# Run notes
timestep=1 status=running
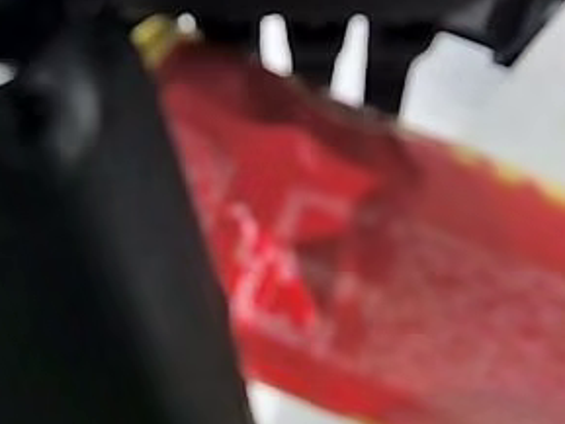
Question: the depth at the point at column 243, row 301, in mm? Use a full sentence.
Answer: Looking through the camera, the point at column 243, row 301 is about 96 millimetres away.

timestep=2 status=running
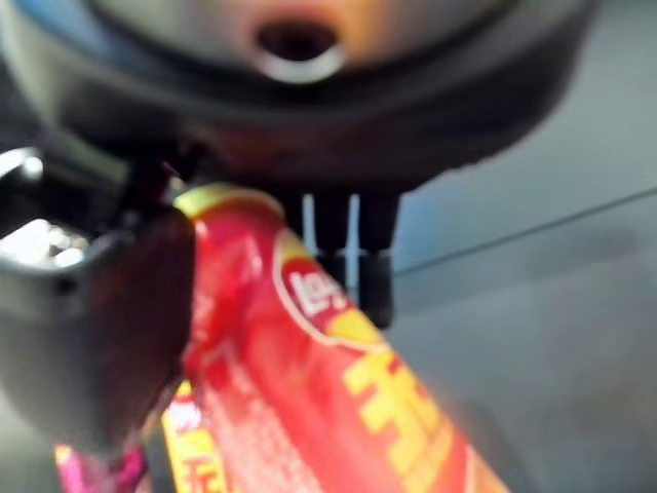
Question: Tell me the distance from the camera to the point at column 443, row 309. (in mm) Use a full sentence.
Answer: The point at column 443, row 309 sits 286 millimetres from the camera.

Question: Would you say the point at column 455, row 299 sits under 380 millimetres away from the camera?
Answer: yes

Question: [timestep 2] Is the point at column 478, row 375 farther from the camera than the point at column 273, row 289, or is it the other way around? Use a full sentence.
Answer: Between the point at column 478, row 375 and the point at column 273, row 289, the greater distance from the camera belongs to the point at column 478, row 375.

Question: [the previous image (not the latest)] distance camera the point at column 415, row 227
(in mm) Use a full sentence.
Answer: The z-distance from the camera to the point at column 415, row 227 is 93 millimetres.

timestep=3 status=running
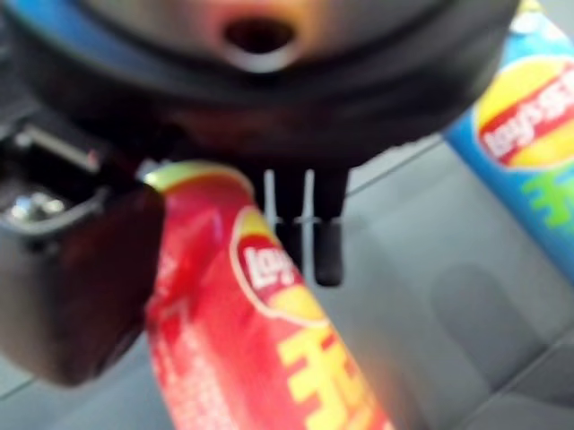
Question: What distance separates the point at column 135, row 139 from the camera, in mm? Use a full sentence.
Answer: The point at column 135, row 139 appears at a camera distance of 62 millimetres.

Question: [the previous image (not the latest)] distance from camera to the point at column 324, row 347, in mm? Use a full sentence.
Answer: Seen from the camera, the point at column 324, row 347 lies at a depth of 76 millimetres.

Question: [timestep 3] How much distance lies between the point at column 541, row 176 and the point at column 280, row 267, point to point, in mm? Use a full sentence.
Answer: The real-world distance between the point at column 541, row 176 and the point at column 280, row 267 is approximately 135 millimetres.

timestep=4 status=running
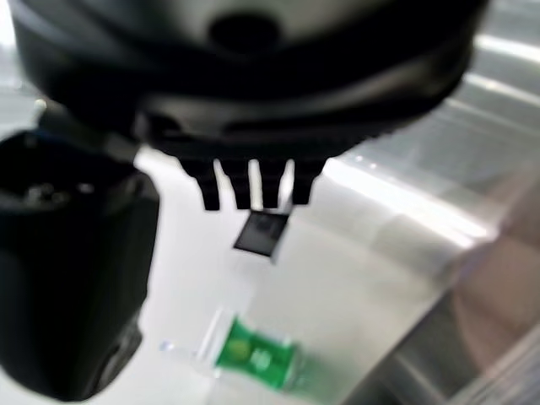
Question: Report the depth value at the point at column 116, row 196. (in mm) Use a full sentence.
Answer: The distance between the lens and the point at column 116, row 196 is 62 millimetres.

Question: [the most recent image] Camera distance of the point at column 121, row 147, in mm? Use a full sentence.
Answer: The point at column 121, row 147 appears at a camera distance of 66 millimetres.

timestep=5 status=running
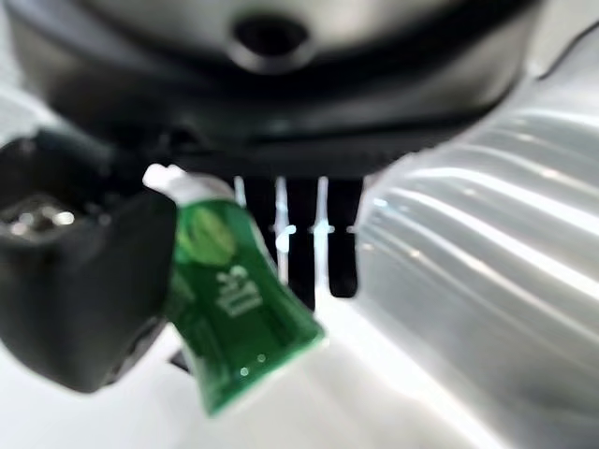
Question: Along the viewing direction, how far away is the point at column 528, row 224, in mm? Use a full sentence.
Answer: Measured from the camera, the point at column 528, row 224 is 218 millimetres away.

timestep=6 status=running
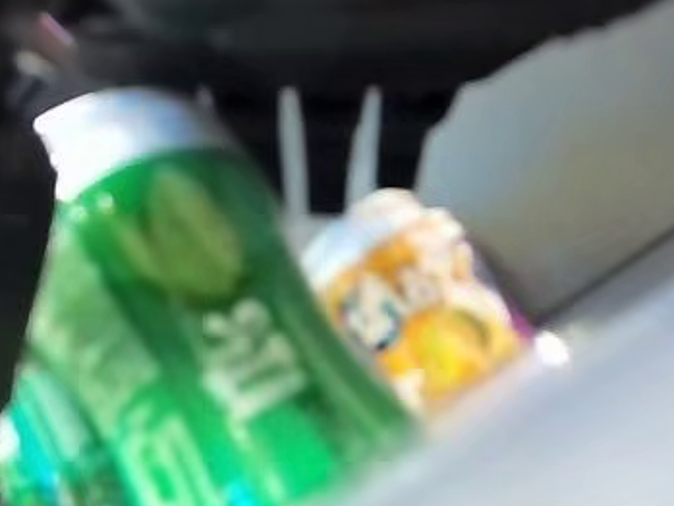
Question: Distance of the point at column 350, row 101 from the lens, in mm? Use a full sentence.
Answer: From where the picture was taken, the point at column 350, row 101 is about 96 millimetres away.

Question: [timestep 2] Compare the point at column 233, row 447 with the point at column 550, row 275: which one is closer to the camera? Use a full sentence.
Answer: The point at column 233, row 447 and the point at column 550, row 275 differ in depth, and the closer of them is the point at column 233, row 447.

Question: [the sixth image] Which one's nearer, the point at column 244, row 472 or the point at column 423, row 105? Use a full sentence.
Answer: Measured from the camera, the closer of the point at column 244, row 472 and the point at column 423, row 105 is the point at column 244, row 472.

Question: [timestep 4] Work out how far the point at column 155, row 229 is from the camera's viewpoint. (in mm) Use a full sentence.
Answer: Along the camera's viewing axis, the point at column 155, row 229 is 78 millimetres out.

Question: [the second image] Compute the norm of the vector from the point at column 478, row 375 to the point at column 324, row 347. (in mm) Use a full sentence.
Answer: Measured point to point, the point at column 478, row 375 and the point at column 324, row 347 are 248 millimetres apart.

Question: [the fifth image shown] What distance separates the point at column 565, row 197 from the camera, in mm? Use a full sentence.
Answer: The range from the camera to the point at column 565, row 197 is 205 millimetres.

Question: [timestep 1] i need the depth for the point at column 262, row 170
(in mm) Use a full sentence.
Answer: The distance from the camera to the point at column 262, row 170 is 93 millimetres.

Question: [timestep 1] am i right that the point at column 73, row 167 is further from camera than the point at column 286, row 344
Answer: no

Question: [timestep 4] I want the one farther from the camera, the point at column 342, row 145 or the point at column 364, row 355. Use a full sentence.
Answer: Of the point at column 342, row 145 and the point at column 364, row 355, the one sitting further away is the point at column 364, row 355.

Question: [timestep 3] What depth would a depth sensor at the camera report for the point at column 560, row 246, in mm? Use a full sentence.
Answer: The z-distance from the camera to the point at column 560, row 246 is 131 millimetres.

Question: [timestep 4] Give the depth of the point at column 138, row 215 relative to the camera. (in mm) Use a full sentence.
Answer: The estimated depth of the point at column 138, row 215 from the camera is 68 millimetres.

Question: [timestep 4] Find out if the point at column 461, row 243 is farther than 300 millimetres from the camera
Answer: no

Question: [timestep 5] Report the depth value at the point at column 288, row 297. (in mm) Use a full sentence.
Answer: The depth of the point at column 288, row 297 is 77 millimetres.

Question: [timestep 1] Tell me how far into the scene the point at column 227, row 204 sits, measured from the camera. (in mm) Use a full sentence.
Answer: Seen from the camera, the point at column 227, row 204 lies at a depth of 93 millimetres.

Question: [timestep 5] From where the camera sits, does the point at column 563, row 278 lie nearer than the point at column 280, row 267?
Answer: no

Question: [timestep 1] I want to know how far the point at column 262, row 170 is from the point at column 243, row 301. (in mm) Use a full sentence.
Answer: The segment joining the point at column 262, row 170 and the point at column 243, row 301 has a length of 21 millimetres.

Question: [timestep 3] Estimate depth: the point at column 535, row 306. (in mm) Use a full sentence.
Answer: From the lens, the point at column 535, row 306 is about 239 millimetres away.

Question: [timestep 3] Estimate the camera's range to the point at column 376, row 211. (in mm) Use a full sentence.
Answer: The z-distance from the camera to the point at column 376, row 211 is 277 millimetres.

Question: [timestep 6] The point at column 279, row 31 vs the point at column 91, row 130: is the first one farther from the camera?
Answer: no

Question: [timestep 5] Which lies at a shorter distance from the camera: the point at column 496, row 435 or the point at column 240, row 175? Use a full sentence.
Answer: Between the point at column 240, row 175 and the point at column 496, row 435, the nearer to the camera turns out to be the point at column 240, row 175.

